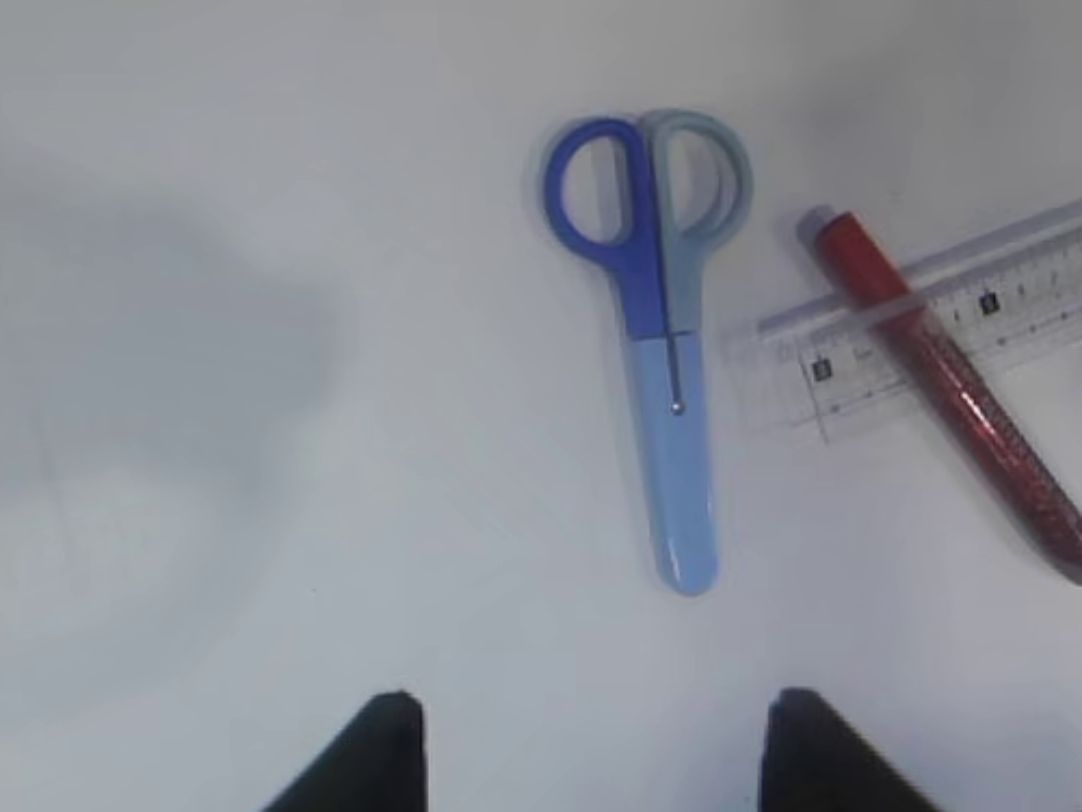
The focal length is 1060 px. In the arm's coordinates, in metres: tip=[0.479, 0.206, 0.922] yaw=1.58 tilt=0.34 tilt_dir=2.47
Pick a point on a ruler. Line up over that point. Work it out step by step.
Ruler: at (1074, 271)
Spot straight below the gripper: (455, 548)
Gap right in the picture ≈ 0.167 m
Gap up in the picture ≈ 0.072 m
Picture right, in the arm's axes = (cos(yaw), sin(yaw)) = (cos(1.58), sin(1.58)) = (-0.009, 1.000)
Picture up, in the arm's axes = (-sin(yaw), cos(yaw)) = (-1.000, -0.009)
Move = gap right · picture right + gap up · picture up = 0.167 · (-0.009, 1.000) + 0.072 · (-1.000, -0.009) = (-0.074, 0.166) m
Target = tip + move = (0.479, 0.206) + (-0.074, 0.166) = (0.405, 0.372) m
Length of the move = √((-0.074)² + 0.166²) = 0.182 m
Lined up before the move (within 0.02 m)? 0.182 ≥ 0.02, so no
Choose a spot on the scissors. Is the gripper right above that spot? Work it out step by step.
Scissors: at (654, 260)
Spot straight below the gripper: (455, 548)
Gap right in the picture ≈ 0.050 m
Gap up in the picture ≈ 0.073 m
Picture right, in the arm's axes = (cos(yaw), sin(yaw)) = (cos(1.58), sin(1.58)) = (-0.009, 1.000)
Picture up, in the arm's axes = (-sin(yaw), cos(yaw)) = (-1.000, -0.009)
Move = gap right · picture right + gap up · picture up = 0.050 · (-0.009, 1.000) + 0.073 · (-1.000, -0.009) = (-0.073, 0.049) m
Target = tip + move = (0.479, 0.206) + (-0.073, 0.049) = (0.406, 0.255) m
Length of the move = √((-0.073)² + 0.049²) = 0.088 m
Lined up (within 0.02 m)? 0.088 ≥ 0.02, so no
